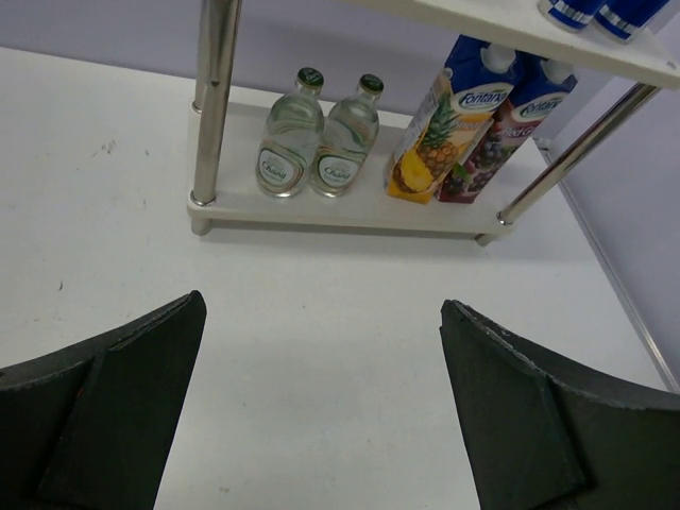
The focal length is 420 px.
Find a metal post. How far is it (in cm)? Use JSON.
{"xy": [641, 92], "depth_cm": 45.6}
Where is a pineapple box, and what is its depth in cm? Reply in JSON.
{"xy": [480, 73], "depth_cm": 43.8}
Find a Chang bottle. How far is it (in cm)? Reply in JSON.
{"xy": [293, 128], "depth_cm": 44.2}
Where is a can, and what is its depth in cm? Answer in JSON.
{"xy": [565, 18], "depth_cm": 38.1}
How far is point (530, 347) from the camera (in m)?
0.10
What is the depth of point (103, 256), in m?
0.49
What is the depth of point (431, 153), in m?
0.53
